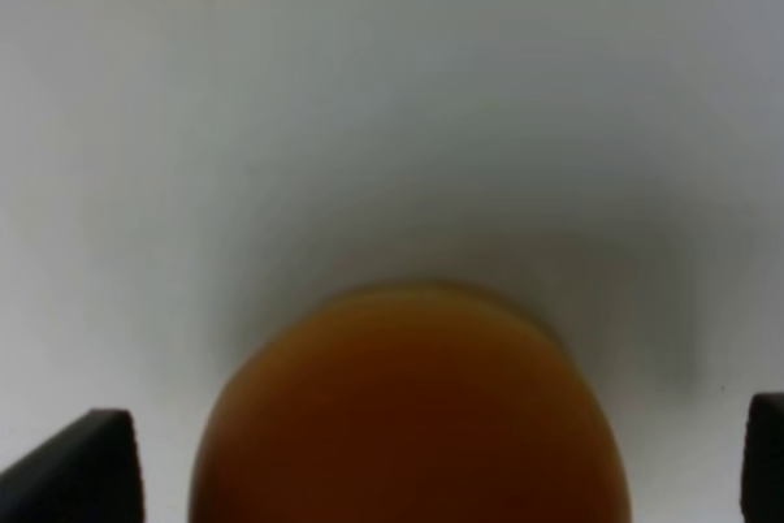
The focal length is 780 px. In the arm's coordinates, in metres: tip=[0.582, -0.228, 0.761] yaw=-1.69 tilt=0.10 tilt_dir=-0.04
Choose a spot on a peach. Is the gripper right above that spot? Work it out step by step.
Peach: at (410, 428)
Spot straight below the gripper: (444, 445)
Offset right in the picture ~ -0.006 m
Offset up in the picture ~ 0.007 m
Picture right, in the arm's axes = (cos(yaw), sin(yaw)) = (cos(-1.69), sin(-1.69)) = (-0.119, -0.993)
Picture up, in the arm's axes = (-sin(yaw), cos(yaw)) = (0.993, -0.119)
Move = offset right * picture right + offset up * picture up = -0.006 * (-0.119, -0.993) + 0.007 * (0.993, -0.119) = (0.008, 0.005) m
Goal = tip + move = (0.582, -0.228) + (0.008, 0.005) = (0.590, -0.223) m
Length of the move = sqrt(0.008**2 + 0.005**2) = 0.009 m
Lined up (within 0.02 m)? 0.009 < 0.02, so yes
